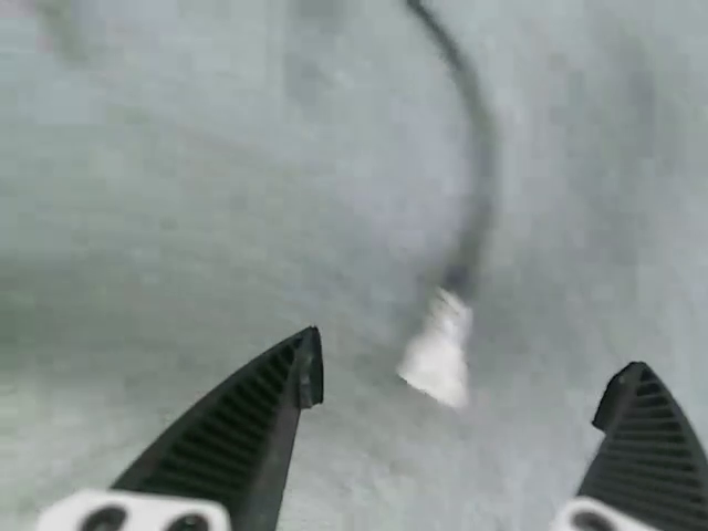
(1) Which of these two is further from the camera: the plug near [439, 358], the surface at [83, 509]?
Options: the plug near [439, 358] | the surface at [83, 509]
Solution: the plug near [439, 358]
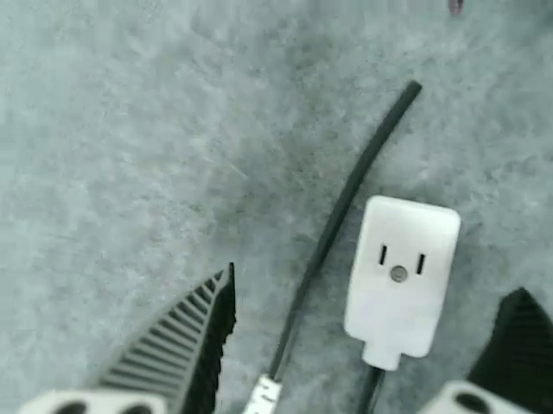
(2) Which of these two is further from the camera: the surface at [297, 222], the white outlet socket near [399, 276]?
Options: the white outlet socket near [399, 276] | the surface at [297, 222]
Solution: the surface at [297, 222]
